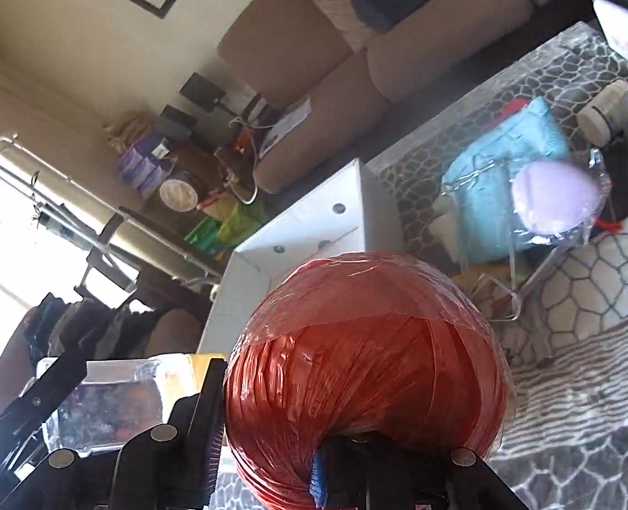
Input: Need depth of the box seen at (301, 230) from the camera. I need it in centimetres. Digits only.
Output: 60.7
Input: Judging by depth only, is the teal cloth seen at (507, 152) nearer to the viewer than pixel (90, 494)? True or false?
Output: false
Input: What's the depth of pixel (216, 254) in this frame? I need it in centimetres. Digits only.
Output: 186.1
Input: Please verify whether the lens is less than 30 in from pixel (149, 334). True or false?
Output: false
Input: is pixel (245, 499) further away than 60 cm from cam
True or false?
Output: false
